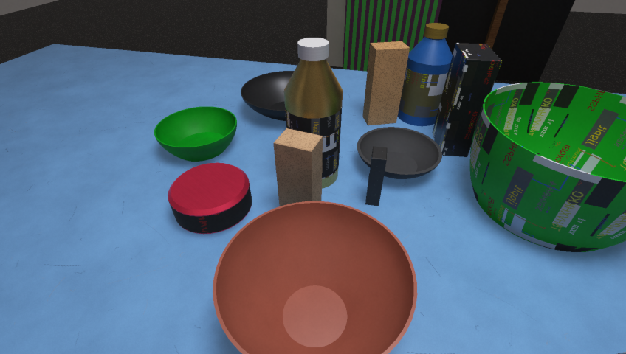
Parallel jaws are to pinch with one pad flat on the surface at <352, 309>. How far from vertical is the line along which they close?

45 deg

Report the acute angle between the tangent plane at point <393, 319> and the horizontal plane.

60 deg

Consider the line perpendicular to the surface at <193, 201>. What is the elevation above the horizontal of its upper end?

90 deg

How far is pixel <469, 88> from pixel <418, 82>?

3.8 in

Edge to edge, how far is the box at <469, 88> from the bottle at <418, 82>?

0.8 in

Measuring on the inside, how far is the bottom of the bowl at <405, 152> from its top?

1.0 in

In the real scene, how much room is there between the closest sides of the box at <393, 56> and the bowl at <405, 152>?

2.1 in

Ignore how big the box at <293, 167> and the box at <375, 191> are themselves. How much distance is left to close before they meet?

2.0 in

